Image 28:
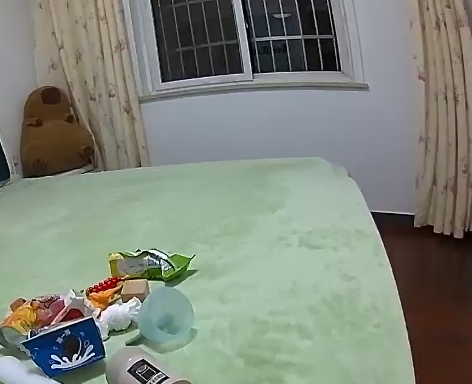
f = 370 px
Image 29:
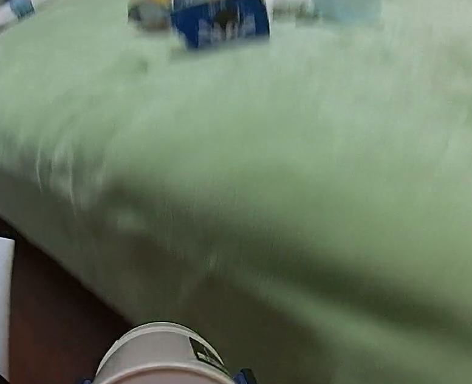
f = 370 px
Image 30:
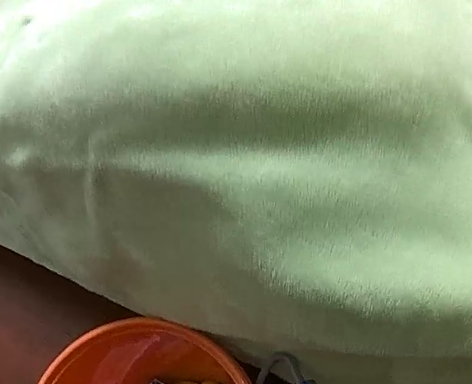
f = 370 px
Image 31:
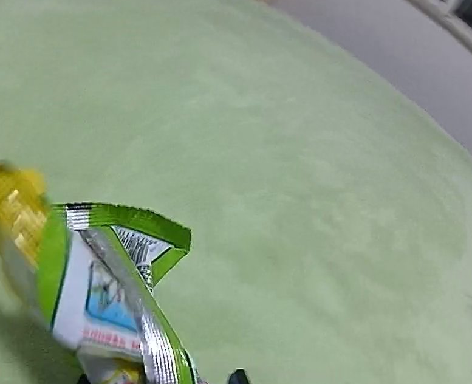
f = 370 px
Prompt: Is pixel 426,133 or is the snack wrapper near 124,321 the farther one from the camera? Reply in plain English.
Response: Between the snack wrapper near 124,321 and pixel 426,133, the one that lies farther from the camera is pixel 426,133.

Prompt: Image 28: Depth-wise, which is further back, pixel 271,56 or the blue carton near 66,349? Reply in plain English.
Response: Of pixel 271,56 and the blue carton near 66,349, the one sitting further away is pixel 271,56.

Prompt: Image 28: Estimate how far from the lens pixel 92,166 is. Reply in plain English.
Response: The z-distance from the camera to pixel 92,166 is 2577 mm.

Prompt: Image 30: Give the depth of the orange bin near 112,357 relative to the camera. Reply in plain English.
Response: The orange bin near 112,357 appears at a camera distance of 345 mm.

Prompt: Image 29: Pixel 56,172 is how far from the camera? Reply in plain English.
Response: Pixel 56,172 lies at roughly 270 mm from the camera.

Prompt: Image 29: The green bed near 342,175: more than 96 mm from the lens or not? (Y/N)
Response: Y

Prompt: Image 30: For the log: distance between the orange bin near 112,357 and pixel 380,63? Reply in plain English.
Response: The distance from the orange bin near 112,357 to pixel 380,63 is 362 mm.

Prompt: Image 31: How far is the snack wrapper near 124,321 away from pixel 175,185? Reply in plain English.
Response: The estimated distance from pixel 175,185 to the snack wrapper near 124,321 is 149 mm.

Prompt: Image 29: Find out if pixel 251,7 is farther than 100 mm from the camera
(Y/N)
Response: Y

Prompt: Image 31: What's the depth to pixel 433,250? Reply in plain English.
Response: Looking through the camera, pixel 433,250 is about 359 mm away.

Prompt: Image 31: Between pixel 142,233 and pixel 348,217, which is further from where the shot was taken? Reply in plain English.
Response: Comparing pixel 348,217 with pixel 142,233, the object at greater depth is pixel 348,217.

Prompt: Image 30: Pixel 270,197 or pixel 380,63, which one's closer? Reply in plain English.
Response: Pixel 380,63 and pixel 270,197 differ in depth, and the closer of them is pixel 380,63.

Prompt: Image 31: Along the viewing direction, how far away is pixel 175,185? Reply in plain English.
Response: The camera's distance to pixel 175,185 comes out to 237 mm.

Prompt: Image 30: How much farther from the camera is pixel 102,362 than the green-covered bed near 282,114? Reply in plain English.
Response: Depth-wise, pixel 102,362 exceeds the green-covered bed near 282,114 by 213 mm.

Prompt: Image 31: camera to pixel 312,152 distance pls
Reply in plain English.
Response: The range from the camera to pixel 312,152 is 375 mm.

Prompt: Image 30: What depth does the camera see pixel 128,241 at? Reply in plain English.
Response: Looking through the camera, pixel 128,241 is about 219 mm away.

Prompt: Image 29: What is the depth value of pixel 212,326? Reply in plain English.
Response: Measured from the camera, pixel 212,326 is 237 mm away.

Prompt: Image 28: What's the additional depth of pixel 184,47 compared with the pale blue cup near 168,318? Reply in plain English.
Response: Seen from the camera, pixel 184,47 lies further off than the pale blue cup near 168,318 by about 2279 mm.

